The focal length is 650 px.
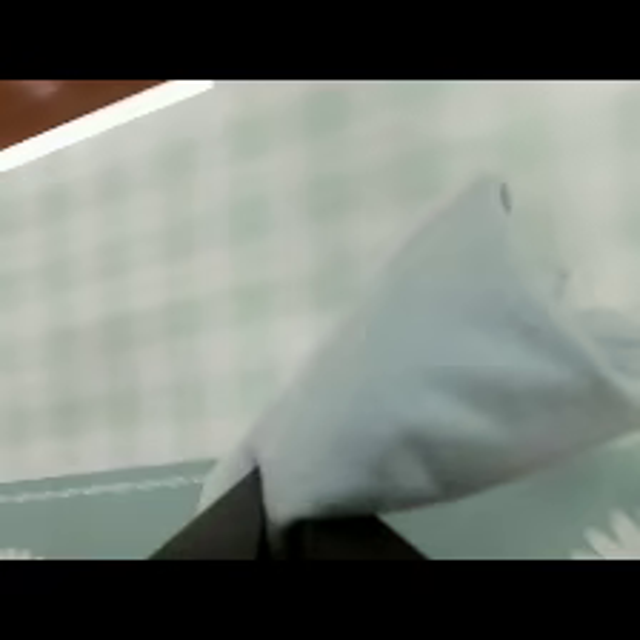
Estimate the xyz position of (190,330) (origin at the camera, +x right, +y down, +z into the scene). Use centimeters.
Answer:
(-8.5, -2.5, 63.6)

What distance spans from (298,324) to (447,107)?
21.8 centimetres

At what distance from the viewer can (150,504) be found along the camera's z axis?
64.7 cm

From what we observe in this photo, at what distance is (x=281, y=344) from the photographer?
1.938 ft

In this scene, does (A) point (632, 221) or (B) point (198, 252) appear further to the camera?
(B) point (198, 252)

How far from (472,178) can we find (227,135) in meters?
0.242

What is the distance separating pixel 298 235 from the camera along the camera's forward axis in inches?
23.00

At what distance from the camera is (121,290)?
0.676m

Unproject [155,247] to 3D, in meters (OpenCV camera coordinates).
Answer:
(-0.123, -0.109, 0.658)

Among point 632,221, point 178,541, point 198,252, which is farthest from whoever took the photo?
point 198,252

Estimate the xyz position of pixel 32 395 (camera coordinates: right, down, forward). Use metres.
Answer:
(-0.272, 0.045, 0.728)

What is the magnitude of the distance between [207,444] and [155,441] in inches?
2.39

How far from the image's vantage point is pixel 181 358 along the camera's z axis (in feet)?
2.100

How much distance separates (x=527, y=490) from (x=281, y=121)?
0.384 meters

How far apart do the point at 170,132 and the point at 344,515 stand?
0.584 m

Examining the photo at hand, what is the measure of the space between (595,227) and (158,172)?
16.07 inches

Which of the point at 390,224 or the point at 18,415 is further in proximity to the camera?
the point at 18,415

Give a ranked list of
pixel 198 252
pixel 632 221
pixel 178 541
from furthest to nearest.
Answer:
pixel 198 252, pixel 632 221, pixel 178 541

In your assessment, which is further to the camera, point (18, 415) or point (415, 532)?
point (18, 415)

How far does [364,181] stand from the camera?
562 mm

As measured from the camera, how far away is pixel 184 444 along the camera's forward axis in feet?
2.087

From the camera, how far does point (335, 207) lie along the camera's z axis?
1.873 feet

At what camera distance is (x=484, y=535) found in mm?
506
